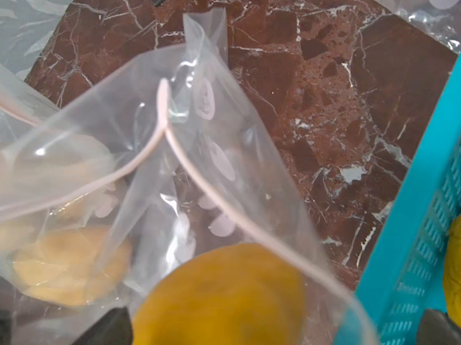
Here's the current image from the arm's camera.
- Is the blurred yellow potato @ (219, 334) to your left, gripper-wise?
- yes
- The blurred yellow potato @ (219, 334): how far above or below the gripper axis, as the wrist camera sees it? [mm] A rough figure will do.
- 8 millimeters down
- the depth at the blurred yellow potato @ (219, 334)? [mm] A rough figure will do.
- ~100 millimeters
